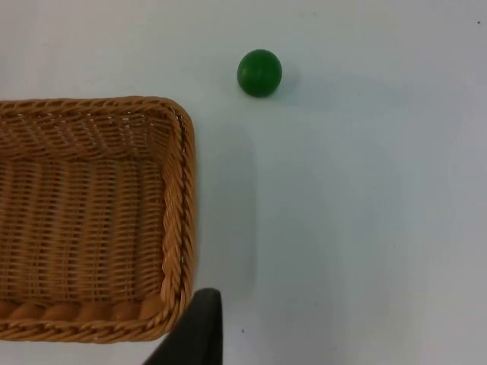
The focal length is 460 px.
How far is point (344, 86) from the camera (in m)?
0.469
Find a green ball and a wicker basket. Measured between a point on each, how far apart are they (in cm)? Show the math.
Green ball: pixel (259, 72), depth ≈ 43.1 cm
Wicker basket: pixel (97, 171), depth ≈ 41.8 cm
Offset in the image plane ≈ 17.3 cm
Depth offset = 43.1 - 41.8 = 1.3 cm
Distance = √(offset in the image plane² + depth offset²) = √(17.3² + 1.3²) = 17.3 cm
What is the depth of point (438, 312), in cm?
37.8
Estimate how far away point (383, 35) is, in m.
0.496
